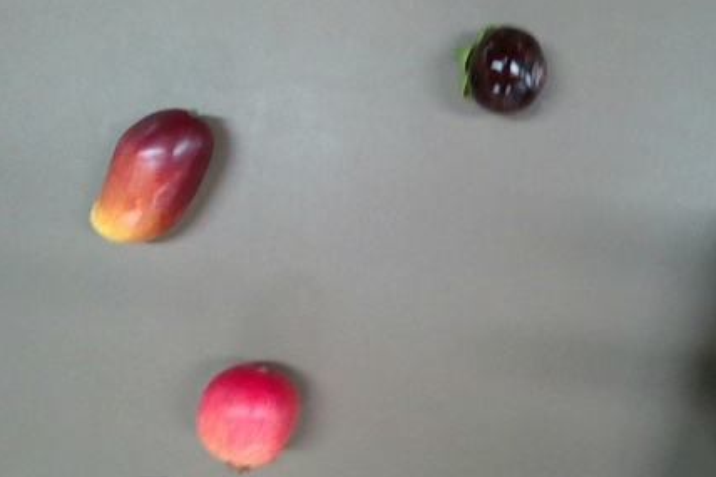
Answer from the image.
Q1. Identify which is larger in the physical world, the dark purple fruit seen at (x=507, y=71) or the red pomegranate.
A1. the red pomegranate

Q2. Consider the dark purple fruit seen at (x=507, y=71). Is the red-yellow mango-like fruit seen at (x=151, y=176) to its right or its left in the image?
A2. left

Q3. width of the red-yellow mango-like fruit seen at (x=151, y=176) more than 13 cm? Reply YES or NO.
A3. NO

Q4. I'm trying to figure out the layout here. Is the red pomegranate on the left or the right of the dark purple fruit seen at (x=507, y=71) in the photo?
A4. left

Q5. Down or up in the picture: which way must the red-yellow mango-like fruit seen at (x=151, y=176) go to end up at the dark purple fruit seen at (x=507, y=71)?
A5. up

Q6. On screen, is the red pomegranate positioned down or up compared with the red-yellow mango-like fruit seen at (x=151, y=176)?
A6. down

